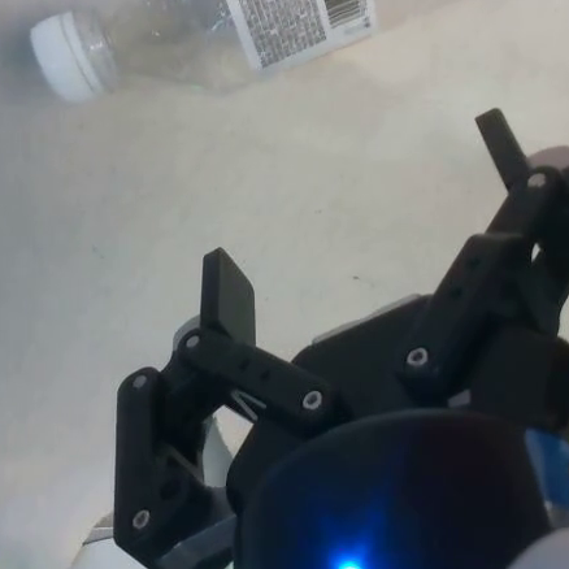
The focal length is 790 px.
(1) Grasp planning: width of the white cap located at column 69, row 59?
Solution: 2.6 cm
